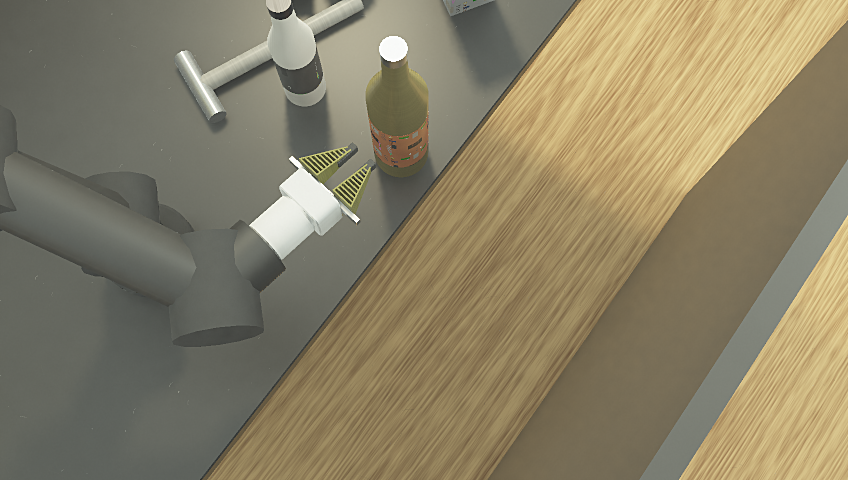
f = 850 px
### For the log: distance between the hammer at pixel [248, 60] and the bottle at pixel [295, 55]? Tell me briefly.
approx 16 centimeters

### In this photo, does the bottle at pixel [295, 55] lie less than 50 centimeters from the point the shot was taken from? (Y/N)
N

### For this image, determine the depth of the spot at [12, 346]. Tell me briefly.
About 112 centimeters from the camera.

